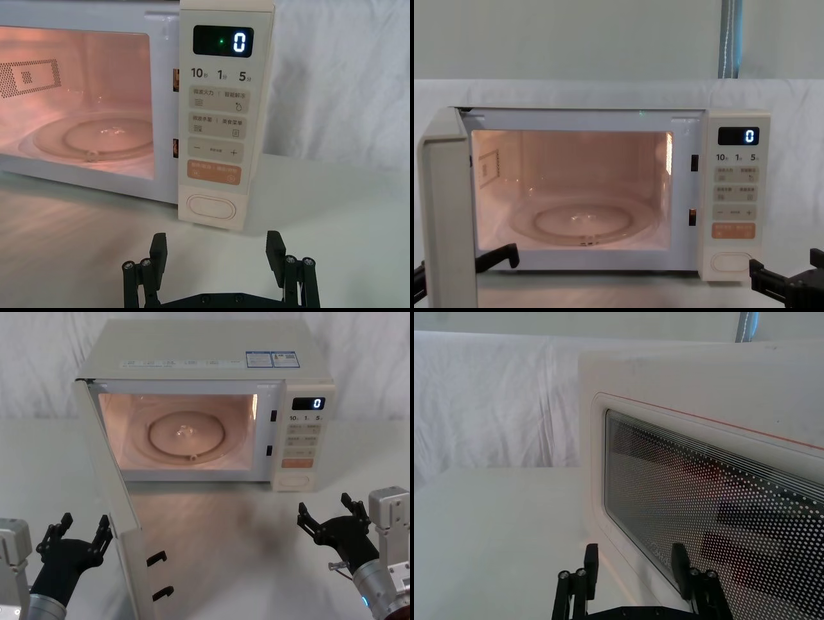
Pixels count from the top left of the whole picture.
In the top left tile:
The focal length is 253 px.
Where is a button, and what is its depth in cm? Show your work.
Pixel: (210, 208)
Opposite edges: (187, 202), (235, 211)
Size in the image = √((235 − 187)² + (211 − 202)²) = 49 px
Physical size ≈ 5.7 cm
Depth = focal length × physical size / size in the image = 253 × 5.7 / 49 = 29.4 cm
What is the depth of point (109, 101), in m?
0.60
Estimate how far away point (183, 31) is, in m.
0.22
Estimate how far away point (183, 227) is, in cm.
31.9
